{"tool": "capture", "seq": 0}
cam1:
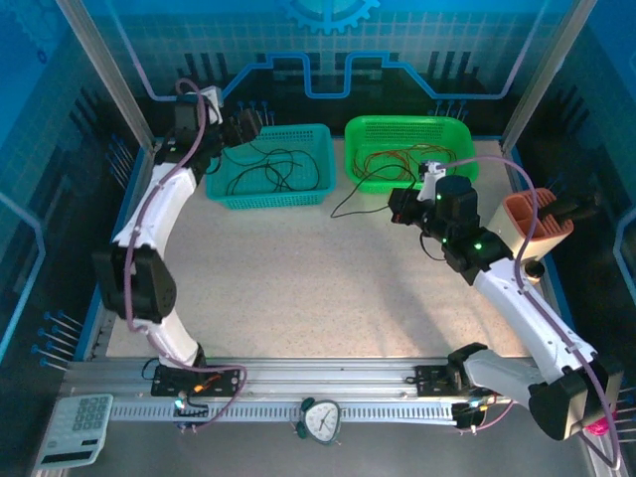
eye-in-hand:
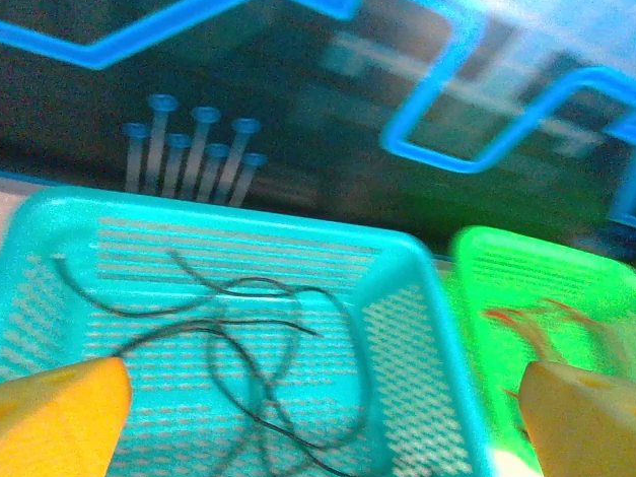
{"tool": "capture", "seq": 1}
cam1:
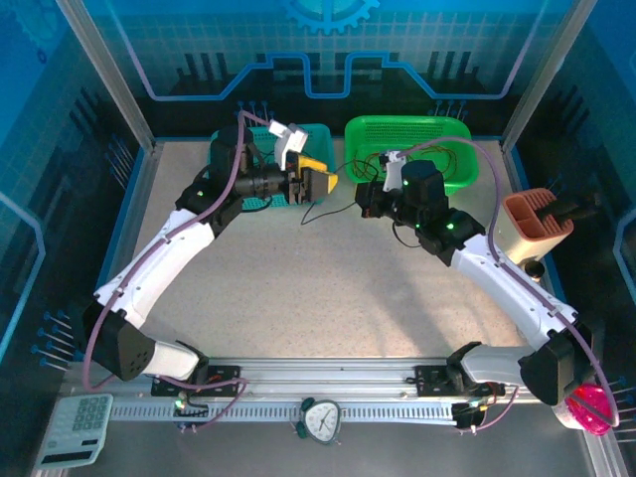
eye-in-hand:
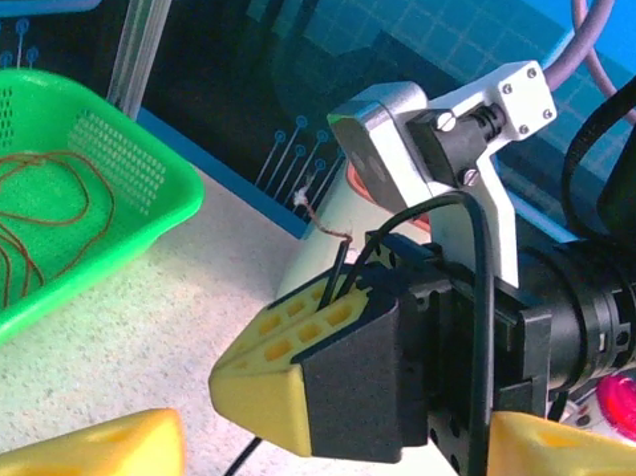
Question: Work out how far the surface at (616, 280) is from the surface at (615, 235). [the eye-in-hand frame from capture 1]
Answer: Roughly 0.017 metres

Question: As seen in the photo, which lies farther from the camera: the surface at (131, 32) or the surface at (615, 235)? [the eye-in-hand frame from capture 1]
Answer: The surface at (131, 32)

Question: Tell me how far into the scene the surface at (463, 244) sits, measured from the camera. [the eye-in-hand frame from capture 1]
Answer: Roughly 0.181 metres

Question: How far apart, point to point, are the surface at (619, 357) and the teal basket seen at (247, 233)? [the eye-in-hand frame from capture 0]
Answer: Roughly 0.587 metres

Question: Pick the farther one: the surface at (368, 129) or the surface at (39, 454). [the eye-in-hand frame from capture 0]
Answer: The surface at (368, 129)

